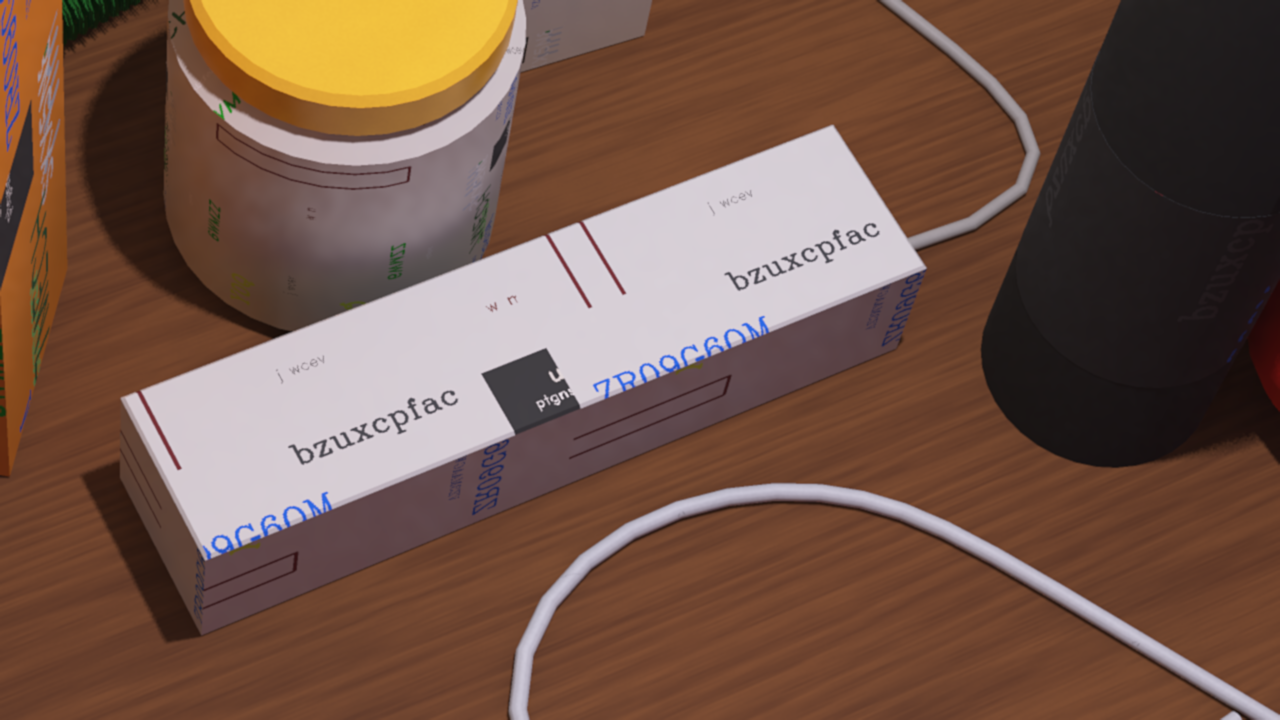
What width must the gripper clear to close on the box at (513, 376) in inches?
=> approx. 2.3 in
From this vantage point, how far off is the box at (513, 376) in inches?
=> approx. 31.5 in
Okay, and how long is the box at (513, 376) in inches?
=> approx. 7.7 in
